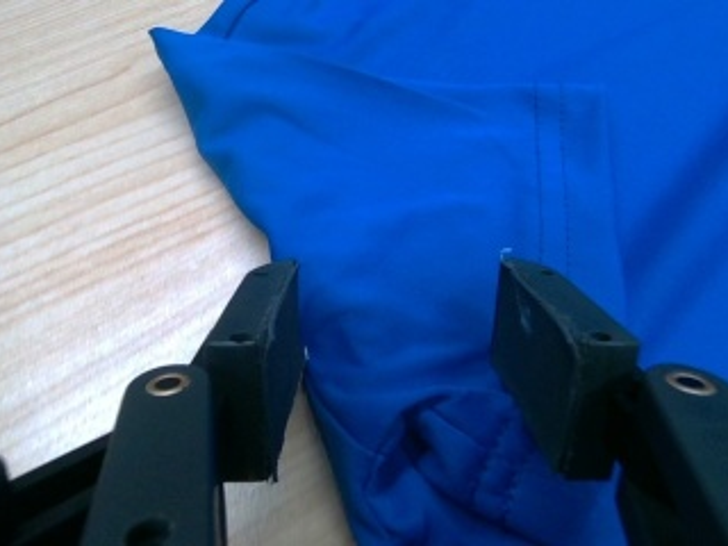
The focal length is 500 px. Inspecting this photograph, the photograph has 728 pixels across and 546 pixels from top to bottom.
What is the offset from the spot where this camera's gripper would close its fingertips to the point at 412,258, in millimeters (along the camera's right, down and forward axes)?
(5, -11, 7)

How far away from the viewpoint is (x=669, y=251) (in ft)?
0.41

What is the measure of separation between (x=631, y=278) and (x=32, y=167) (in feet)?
0.56

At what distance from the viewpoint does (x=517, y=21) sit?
0.18 m

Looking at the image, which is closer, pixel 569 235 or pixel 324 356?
pixel 324 356

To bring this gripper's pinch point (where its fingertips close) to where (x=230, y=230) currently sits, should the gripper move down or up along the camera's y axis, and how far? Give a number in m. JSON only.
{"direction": "up", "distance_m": 0.019}

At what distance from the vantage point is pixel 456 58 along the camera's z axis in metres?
0.17

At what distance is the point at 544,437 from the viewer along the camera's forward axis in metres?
0.08

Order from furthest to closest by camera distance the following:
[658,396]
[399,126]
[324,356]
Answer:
1. [399,126]
2. [324,356]
3. [658,396]

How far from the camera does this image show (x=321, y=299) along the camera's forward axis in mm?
108

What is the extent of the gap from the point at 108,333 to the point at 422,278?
76 millimetres

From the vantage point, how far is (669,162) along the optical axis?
0.14m

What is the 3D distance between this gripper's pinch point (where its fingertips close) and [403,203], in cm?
3.4

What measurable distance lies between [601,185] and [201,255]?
110 millimetres

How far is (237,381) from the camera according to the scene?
0.07 meters

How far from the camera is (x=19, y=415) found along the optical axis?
4.20 inches

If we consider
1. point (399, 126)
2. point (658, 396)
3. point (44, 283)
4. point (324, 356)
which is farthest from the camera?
point (399, 126)

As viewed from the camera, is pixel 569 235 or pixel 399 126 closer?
pixel 569 235

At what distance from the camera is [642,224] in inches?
5.14

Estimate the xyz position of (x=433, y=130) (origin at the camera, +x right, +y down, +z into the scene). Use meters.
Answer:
(0.021, -0.044, 0.154)

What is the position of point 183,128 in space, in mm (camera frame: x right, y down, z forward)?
(-56, -45, 151)

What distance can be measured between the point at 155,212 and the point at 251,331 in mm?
80

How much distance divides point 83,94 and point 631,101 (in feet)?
0.60

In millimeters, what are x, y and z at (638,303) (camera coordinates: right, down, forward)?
(63, 7, 115)

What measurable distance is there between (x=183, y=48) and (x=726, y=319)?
0.563ft

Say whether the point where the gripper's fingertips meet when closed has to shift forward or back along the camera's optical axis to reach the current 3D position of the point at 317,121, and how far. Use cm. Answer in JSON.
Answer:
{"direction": "forward", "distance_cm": 3.9}

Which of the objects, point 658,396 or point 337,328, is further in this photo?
point 337,328
